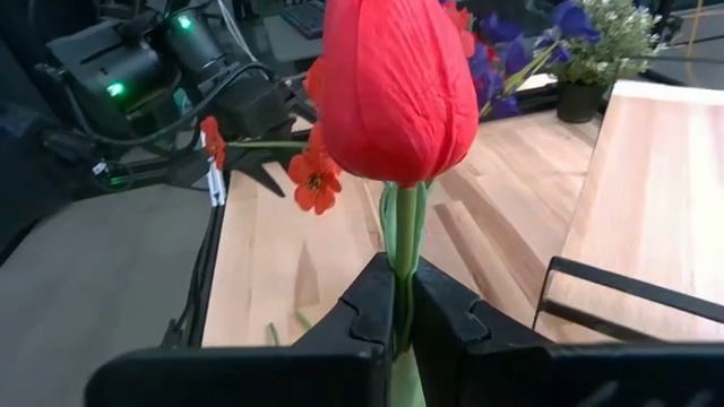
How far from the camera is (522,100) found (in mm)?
745

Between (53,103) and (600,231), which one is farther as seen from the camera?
(53,103)

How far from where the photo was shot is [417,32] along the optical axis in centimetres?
8.0

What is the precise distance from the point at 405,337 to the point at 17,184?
258.5cm

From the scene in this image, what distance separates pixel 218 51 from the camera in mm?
341

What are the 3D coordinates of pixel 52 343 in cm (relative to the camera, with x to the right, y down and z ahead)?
(-120.5, 53.4, 137.7)

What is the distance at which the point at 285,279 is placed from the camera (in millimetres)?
457

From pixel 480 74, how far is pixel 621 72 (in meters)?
0.504

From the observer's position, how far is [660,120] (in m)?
0.383

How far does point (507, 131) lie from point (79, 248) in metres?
2.070

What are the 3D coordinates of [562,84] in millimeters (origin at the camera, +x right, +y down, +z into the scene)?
(348, -214, 652)

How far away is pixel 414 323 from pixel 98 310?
1826 millimetres

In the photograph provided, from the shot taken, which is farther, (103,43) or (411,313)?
(103,43)

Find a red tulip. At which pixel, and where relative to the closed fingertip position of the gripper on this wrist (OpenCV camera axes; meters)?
(396, 79), offset (-0.005, -0.045, -0.030)

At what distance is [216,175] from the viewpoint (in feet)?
2.013

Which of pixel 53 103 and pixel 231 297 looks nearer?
pixel 231 297

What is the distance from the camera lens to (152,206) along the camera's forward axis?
6.702 feet

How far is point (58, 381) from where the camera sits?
1.248 m
